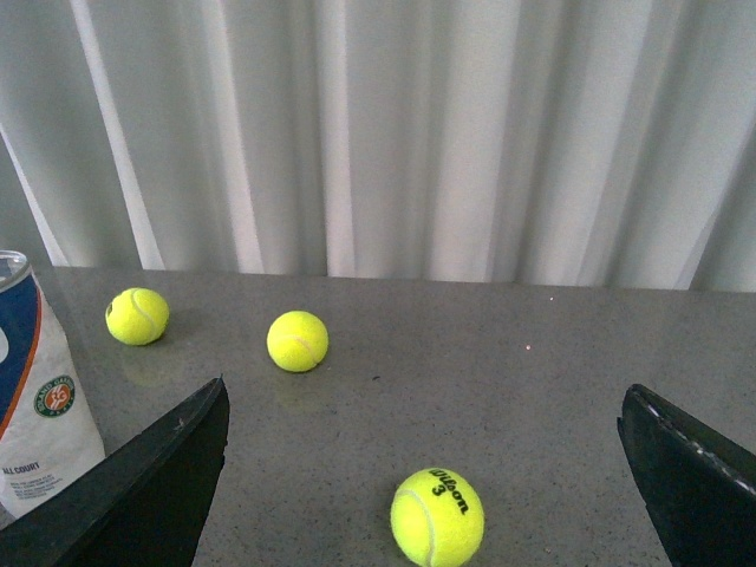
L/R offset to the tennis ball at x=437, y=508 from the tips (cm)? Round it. 3 centimeters right
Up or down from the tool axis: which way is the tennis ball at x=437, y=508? down
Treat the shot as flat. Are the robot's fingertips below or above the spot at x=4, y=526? above
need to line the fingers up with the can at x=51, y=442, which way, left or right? left
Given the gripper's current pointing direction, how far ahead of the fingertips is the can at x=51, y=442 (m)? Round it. 0.15 meters
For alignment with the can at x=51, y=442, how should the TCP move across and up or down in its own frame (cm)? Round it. 23 centimeters left, 18 centimeters down
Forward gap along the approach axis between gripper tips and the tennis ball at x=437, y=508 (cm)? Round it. 12 centimeters
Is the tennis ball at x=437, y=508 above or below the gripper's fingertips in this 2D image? below
